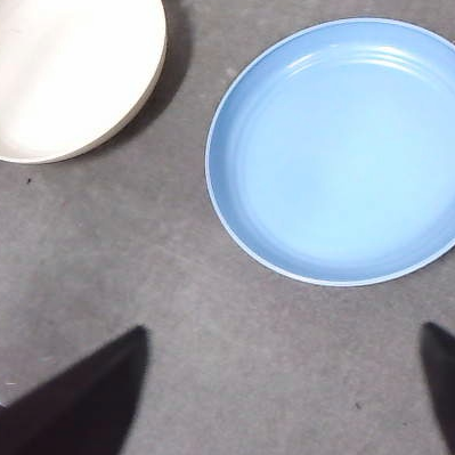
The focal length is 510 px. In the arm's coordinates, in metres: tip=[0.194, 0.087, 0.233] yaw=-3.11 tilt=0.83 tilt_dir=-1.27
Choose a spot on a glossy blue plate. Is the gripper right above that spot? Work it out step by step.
Glossy blue plate: at (356, 151)
Where the gripper would land: (376, 407)
Gap right in the image ≈ -0.003 m
Gap up in the image ≈ 0.172 m
Image right, in the arm's axes = (cos(yaw), sin(yaw)) = (cos(-3.11), sin(-3.11)) = (-1.000, -0.032)
Image up, in the arm's axes = (-sin(yaw), cos(yaw)) = (0.032, -1.000)
Move = gap right · image right + gap up · image up = -0.003 · (-1.000, -0.032) + 0.172 · (0.032, -1.000) = (0.009, -0.172) m
Target = tip + move = (0.194, 0.087) + (0.009, -0.172) = (0.203, -0.085) m
Distance to move = √(0.009² + (-0.172)²) = 0.172 m
Lined up (within 0.02 m)? 0.172 ≥ 0.02, so no
